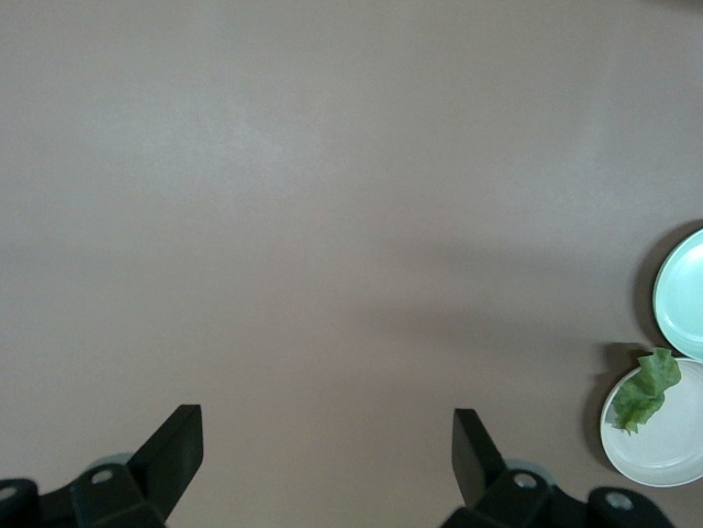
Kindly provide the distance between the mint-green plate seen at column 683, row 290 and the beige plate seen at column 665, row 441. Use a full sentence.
The distance from the mint-green plate seen at column 683, row 290 to the beige plate seen at column 665, row 441 is 22.6 centimetres.
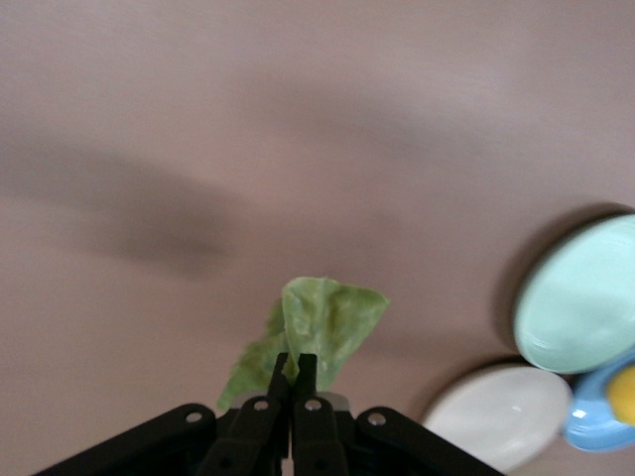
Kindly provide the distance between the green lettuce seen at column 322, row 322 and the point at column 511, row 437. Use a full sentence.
The distance from the green lettuce seen at column 322, row 322 to the point at column 511, row 437 is 46.8 centimetres.
